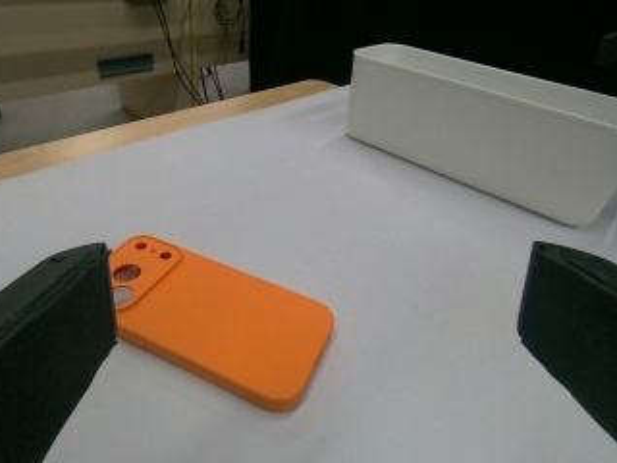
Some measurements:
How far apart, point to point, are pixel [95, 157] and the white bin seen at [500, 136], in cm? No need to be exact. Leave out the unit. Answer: 38
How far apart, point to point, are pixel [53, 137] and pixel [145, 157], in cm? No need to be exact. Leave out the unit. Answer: 160
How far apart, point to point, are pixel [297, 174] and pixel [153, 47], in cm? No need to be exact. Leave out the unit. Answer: 133
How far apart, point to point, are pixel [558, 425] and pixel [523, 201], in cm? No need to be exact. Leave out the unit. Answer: 23
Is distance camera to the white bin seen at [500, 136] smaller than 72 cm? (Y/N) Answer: Y
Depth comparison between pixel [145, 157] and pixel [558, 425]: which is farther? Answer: pixel [145, 157]
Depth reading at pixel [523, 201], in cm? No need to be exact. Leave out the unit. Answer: 40
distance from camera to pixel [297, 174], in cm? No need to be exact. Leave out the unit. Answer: 41
